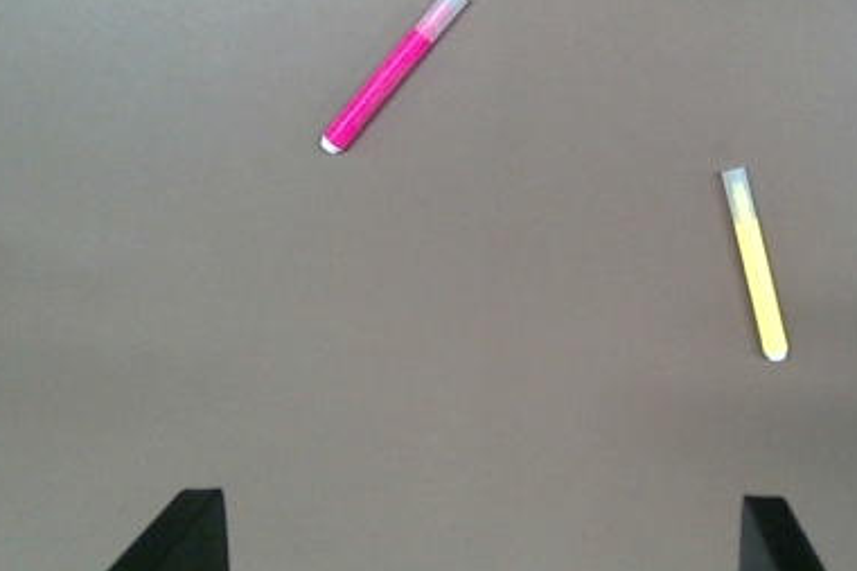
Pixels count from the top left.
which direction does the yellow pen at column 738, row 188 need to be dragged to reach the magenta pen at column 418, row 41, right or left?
Left
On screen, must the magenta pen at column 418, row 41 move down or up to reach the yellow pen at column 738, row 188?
Down
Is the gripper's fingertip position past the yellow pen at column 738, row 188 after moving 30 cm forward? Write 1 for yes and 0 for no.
0
